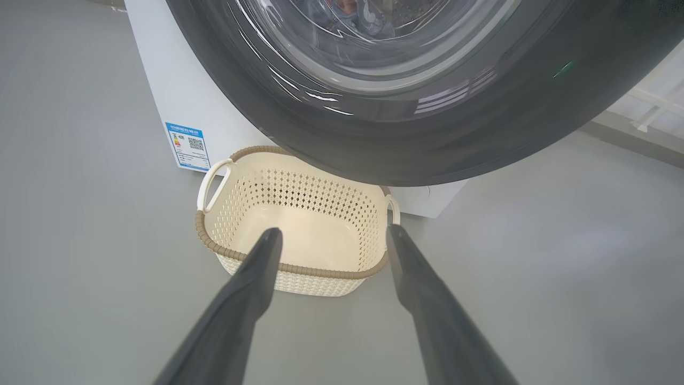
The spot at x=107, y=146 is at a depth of 52.6 centimetres.
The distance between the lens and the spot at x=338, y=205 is 52.2 centimetres.
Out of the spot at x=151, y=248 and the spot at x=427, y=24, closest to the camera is the spot at x=427, y=24.
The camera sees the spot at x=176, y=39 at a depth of 33.1 centimetres.
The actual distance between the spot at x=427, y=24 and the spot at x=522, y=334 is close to 54.3 centimetres.
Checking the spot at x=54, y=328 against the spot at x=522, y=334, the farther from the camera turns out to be the spot at x=522, y=334.
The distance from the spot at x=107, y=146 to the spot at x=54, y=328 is 35.6 centimetres.
